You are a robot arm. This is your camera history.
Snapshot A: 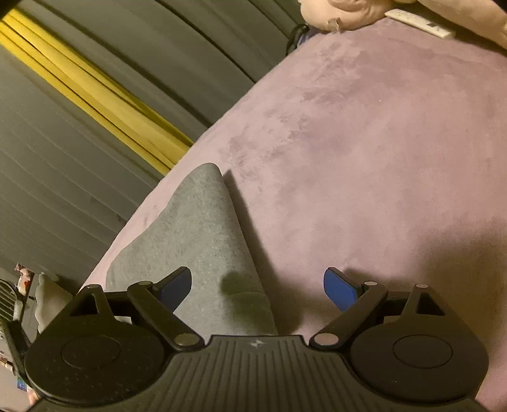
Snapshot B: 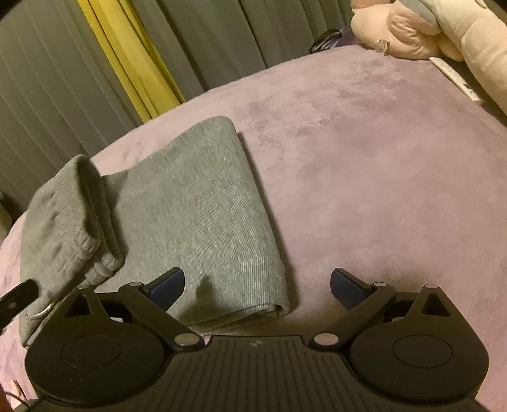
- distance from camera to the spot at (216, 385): 4.2 cm
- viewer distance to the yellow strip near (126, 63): 87.6 cm
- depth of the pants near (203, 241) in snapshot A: 27.0 cm
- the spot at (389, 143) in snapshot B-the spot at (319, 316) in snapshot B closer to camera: the spot at (319, 316) in snapshot B
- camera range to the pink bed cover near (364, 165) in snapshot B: 25.7 cm
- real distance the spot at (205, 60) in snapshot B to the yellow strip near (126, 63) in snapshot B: 41.7 cm
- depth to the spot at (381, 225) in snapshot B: 21.1 cm
